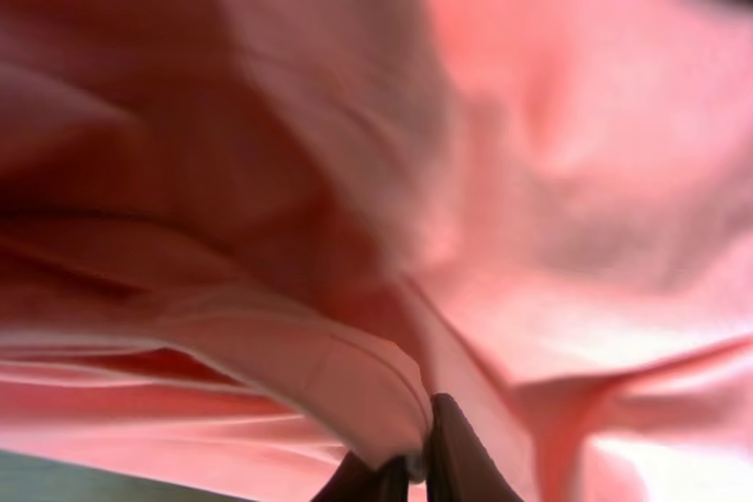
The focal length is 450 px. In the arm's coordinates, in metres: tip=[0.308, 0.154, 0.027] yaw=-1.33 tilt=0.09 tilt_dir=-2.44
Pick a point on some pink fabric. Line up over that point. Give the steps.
Pink fabric: at (513, 193)
Going straight down, the gripper lands at: (411, 340)
Offset right in the image ≈ 0.022 m
Offset up in the image ≈ 0.040 m
Image right, in the arm's axes = (cos(yaw), sin(yaw)) = (cos(-1.33), sin(-1.33)) = (0.238, -0.971)
Image up, in the arm's axes = (-sin(yaw), cos(yaw)) = (0.971, 0.238)
Move = offset right * image right + offset up * image up = 0.022 * (0.238, -0.971) + 0.040 * (0.971, 0.238) = (0.044, -0.012) m
New position = tip + move = (0.308, 0.154) + (0.044, -0.012) = (0.352, 0.142) m
Distance to move = sqrt(0.044^2 + (-0.012)^2) = 0.046 m
Lined up before the move (within 0.02 m)? 0.046 >= 0.02, so no
